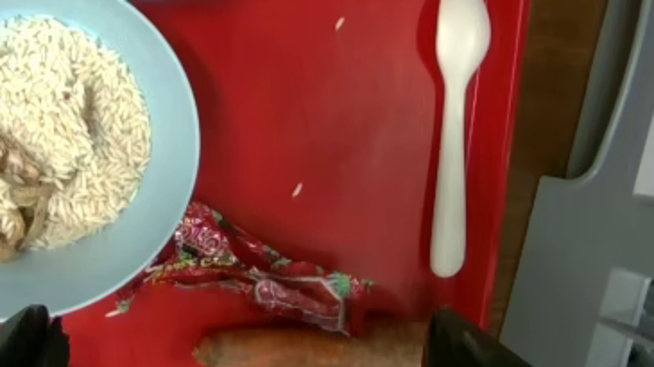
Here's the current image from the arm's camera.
Estimate how far the surface at [529, 194] lies from the surface at [43, 310] in the physical scene. Answer in centimeters.
Answer:
31.9
Find the distance between the surface at [43, 310] and the camera. Answer in centimeters.
Answer:
8.7
Is the gap between the camera and the surface at [97, 208] smaller than 50 cm?
Answer:
Yes
the depth at the surface at [246, 244] (centimeters)?
Answer:
27.4
How far away from the viewer does the surface at [27, 246] sit (centimeters)?
Answer:
21.8
